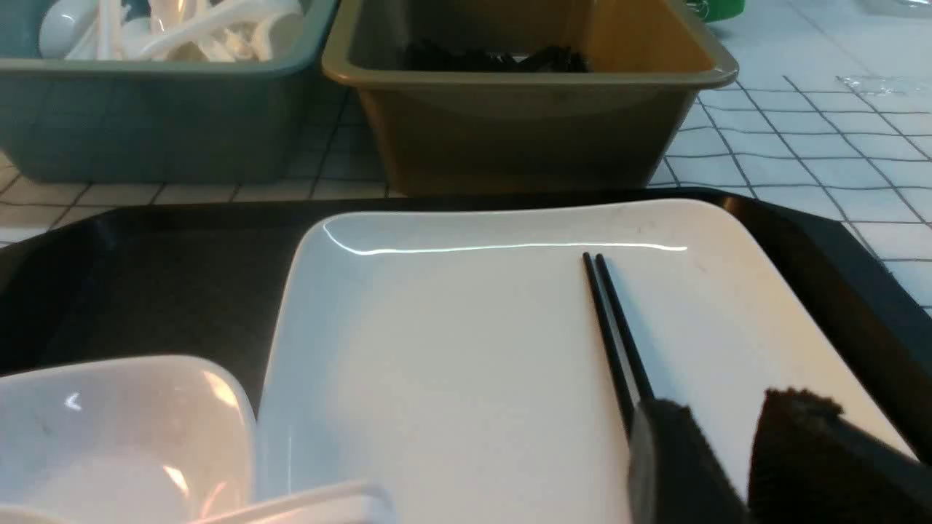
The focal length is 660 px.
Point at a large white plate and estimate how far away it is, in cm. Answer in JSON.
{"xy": [438, 397], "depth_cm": 29.5}
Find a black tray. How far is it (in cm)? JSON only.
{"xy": [150, 281], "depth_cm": 35.5}
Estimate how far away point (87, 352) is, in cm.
31.2
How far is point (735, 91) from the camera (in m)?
0.60
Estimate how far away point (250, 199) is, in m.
0.43
